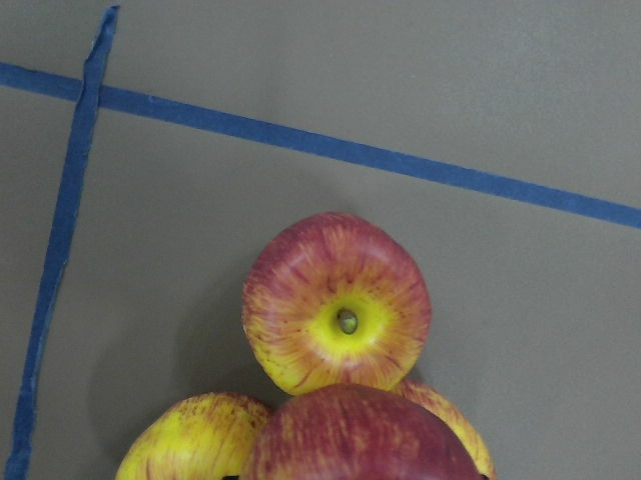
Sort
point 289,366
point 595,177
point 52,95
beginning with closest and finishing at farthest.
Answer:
point 289,366 < point 52,95 < point 595,177

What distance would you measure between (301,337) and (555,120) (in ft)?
0.519

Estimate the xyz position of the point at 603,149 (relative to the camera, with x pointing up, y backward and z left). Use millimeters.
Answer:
(44, -221, -135)

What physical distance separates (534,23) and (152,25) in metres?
0.169

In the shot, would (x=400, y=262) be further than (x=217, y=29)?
No

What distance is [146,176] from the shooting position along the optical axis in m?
0.200

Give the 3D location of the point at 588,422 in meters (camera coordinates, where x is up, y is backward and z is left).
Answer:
(-0.091, -0.232, -0.135)

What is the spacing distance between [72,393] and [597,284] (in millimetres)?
249

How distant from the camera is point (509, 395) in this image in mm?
226

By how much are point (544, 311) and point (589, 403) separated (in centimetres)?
5.4

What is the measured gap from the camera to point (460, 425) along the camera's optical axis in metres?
0.182

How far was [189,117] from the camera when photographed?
0.652 feet

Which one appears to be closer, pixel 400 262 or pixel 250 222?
pixel 400 262

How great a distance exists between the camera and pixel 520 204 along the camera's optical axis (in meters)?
0.219

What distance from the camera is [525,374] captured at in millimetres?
227

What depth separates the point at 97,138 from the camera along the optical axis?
0.197m

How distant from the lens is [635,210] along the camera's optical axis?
0.225 meters

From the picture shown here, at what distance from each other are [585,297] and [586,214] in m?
0.041

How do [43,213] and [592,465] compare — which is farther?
[592,465]

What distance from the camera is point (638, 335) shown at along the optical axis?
23.2 cm

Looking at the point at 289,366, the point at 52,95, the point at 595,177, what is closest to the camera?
the point at 289,366

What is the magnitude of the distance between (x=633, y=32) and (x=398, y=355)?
0.191 metres

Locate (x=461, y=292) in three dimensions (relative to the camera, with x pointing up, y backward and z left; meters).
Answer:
(-0.024, -0.219, -0.066)
